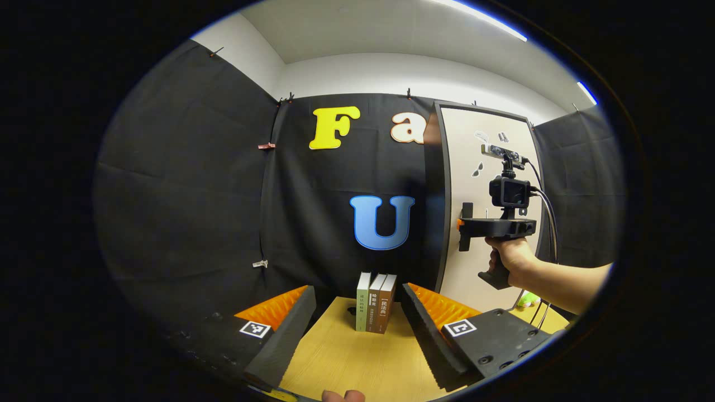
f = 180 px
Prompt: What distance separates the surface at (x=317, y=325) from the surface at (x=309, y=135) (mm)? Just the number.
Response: 1064

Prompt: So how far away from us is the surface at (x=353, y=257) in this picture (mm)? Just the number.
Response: 898

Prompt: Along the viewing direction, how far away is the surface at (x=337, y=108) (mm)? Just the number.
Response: 895

